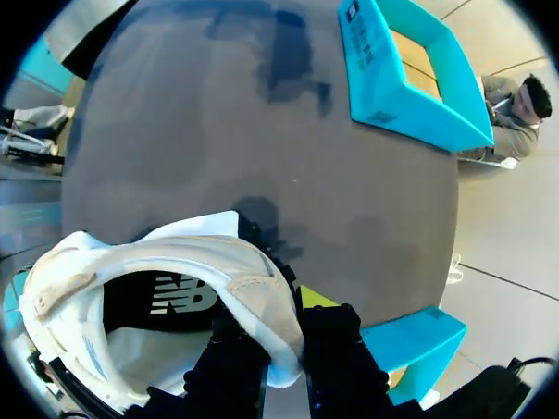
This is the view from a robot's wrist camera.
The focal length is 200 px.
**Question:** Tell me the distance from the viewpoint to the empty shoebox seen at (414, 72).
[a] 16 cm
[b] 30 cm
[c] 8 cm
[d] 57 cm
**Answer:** b

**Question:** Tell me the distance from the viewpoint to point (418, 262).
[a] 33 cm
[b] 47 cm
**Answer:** a

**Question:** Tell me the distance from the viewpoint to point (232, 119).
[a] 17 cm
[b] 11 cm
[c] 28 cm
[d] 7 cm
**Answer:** c

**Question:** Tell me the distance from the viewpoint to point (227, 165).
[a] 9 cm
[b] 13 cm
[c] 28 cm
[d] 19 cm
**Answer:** c

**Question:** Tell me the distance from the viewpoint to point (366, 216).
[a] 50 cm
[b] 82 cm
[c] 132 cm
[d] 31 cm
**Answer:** d

